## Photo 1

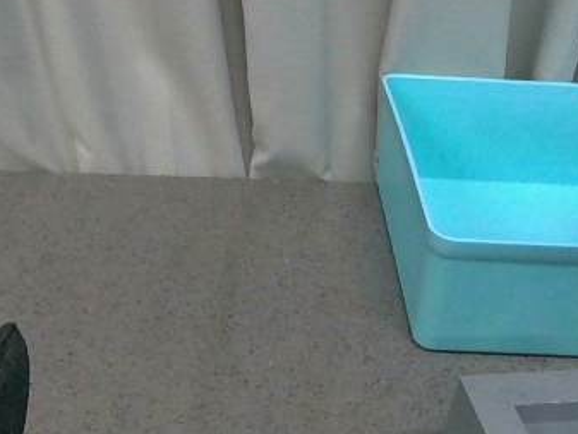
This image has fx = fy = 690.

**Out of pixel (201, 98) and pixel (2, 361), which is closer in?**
Comparing how far pixel (201, 98) and pixel (2, 361) are from the camera, the nearer is pixel (2, 361).

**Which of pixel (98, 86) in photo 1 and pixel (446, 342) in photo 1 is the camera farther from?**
Between pixel (98, 86) in photo 1 and pixel (446, 342) in photo 1, the greater distance from the camera belongs to pixel (98, 86) in photo 1.

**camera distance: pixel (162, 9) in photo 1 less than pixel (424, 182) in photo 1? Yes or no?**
yes

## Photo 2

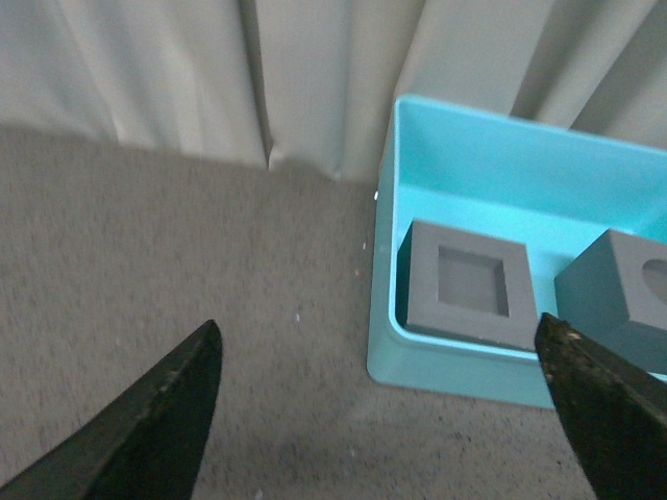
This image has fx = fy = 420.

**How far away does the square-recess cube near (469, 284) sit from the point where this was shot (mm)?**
From the lens, the square-recess cube near (469, 284) is about 303 millimeters away.

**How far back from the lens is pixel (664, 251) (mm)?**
The camera is separated from pixel (664, 251) by 344 millimeters.

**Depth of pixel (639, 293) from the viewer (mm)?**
Pixel (639, 293) is at a depth of 310 millimeters.

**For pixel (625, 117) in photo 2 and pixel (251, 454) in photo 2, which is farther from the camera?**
Ranking pixel (625, 117) in photo 2 and pixel (251, 454) in photo 2 by depth, the farther comes out as pixel (625, 117) in photo 2.

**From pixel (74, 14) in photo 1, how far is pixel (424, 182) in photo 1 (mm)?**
Going straight from pixel (74, 14) in photo 1 to pixel (424, 182) in photo 1 covers 351 millimeters.

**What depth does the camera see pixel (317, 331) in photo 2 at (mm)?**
Pixel (317, 331) in photo 2 lies at roughly 342 millimeters from the camera.

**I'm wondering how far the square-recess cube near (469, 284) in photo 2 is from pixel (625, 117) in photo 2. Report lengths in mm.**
In the real scene, pixel (625, 117) in photo 2 and the square-recess cube near (469, 284) in photo 2 are separated by 251 millimeters, point to point.

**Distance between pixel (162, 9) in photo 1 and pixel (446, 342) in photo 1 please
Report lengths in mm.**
Going straight from pixel (162, 9) in photo 1 to pixel (446, 342) in photo 1 covers 345 millimeters.

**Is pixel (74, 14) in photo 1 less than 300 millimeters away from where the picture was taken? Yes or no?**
no

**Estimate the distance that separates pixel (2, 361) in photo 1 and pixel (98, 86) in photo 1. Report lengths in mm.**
The vector from pixel (2, 361) in photo 1 to pixel (98, 86) in photo 1 has a length of 547 millimeters.

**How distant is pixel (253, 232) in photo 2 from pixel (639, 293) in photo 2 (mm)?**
Pixel (639, 293) in photo 2 and pixel (253, 232) in photo 2 are 321 millimeters apart.

